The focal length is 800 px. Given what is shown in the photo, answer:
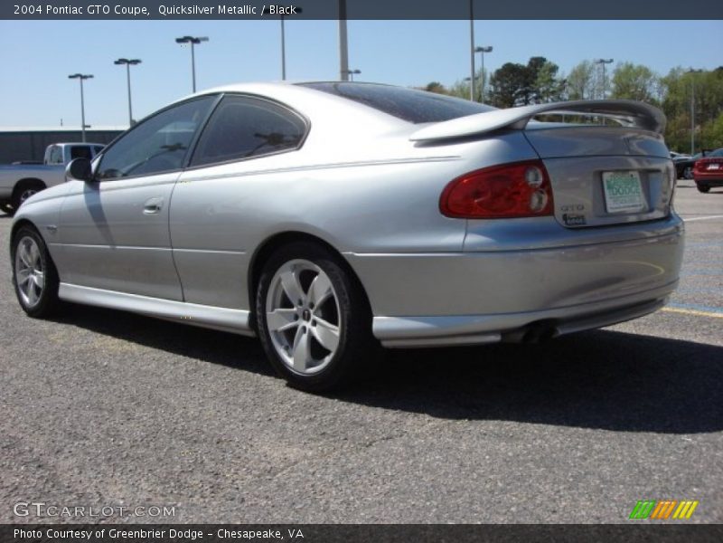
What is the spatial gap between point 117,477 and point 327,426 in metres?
0.85

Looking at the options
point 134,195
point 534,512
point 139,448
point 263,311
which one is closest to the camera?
point 534,512

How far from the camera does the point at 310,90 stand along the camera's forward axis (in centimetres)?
404

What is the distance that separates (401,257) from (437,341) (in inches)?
15.1

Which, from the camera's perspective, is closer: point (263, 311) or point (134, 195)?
point (263, 311)

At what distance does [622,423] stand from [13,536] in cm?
220

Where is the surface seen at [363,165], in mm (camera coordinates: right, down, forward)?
(10, -458, 3428)

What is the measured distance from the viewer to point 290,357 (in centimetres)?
376

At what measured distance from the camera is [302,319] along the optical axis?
12.2 ft

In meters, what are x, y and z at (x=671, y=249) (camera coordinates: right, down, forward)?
(1.44, -0.10, 3.69)

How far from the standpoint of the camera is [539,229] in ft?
10.4

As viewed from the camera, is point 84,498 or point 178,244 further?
point 178,244

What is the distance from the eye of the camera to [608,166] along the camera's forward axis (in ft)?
11.3

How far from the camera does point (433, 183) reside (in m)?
3.21

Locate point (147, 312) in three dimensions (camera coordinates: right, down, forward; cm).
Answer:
(-123, 24, 456)

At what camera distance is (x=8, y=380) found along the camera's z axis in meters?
4.05

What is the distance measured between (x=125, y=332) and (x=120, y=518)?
2858mm

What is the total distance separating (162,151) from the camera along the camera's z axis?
15.2 ft

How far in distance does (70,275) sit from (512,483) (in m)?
3.67

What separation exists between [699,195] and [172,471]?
71.9ft

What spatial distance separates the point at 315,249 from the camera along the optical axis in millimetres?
3572

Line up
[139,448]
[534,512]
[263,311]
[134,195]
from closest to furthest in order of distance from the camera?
[534,512], [139,448], [263,311], [134,195]
